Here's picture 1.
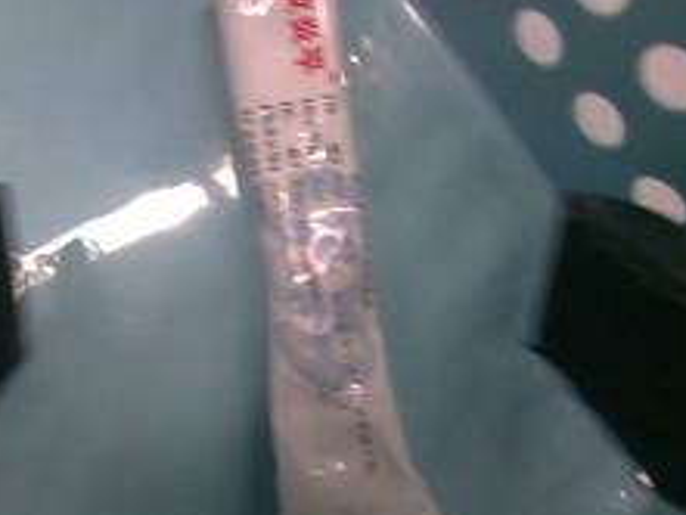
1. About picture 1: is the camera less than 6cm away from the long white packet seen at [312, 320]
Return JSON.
{"estimate": false}
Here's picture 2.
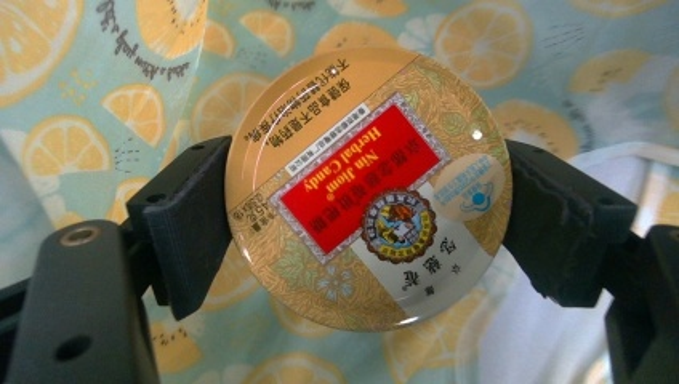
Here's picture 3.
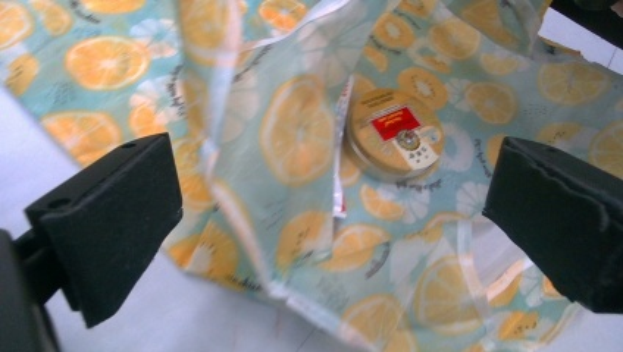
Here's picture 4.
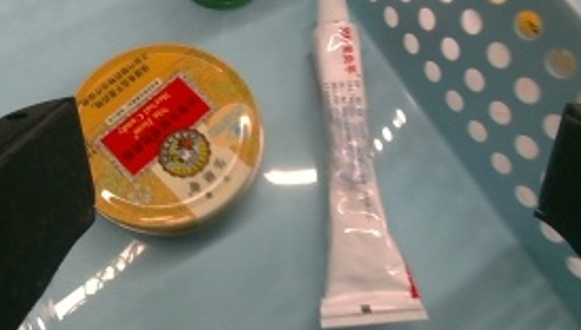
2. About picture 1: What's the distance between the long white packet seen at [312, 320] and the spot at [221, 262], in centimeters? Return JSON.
{"estimate_cm": 2.7}
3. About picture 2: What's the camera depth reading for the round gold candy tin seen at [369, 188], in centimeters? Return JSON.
{"estimate_cm": 7.8}
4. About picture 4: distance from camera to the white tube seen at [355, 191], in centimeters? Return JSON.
{"estimate_cm": 16.4}
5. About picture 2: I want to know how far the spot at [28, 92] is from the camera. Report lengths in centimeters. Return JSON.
{"estimate_cm": 16.8}
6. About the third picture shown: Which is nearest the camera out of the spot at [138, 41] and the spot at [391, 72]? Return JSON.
{"estimate": "spot at [138, 41]"}
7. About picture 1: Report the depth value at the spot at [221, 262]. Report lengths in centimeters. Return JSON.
{"estimate_cm": 11.5}
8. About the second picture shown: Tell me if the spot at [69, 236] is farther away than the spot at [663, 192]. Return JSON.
{"estimate": false}
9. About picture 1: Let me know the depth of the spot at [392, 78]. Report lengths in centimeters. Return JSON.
{"estimate_cm": 12.3}
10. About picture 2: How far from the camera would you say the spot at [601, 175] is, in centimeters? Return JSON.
{"estimate_cm": 17.1}
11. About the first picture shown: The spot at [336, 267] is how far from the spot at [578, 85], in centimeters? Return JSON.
{"estimate_cm": 4.3}
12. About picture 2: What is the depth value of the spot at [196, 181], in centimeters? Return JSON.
{"estimate_cm": 7.5}
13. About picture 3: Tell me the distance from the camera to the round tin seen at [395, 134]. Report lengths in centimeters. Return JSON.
{"estimate_cm": 22.4}
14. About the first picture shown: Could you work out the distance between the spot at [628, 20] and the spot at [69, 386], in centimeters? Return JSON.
{"estimate_cm": 9.7}
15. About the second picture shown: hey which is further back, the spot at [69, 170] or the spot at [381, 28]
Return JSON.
{"estimate": "spot at [381, 28]"}
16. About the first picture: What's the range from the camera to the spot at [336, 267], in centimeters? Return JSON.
{"estimate_cm": 9.7}
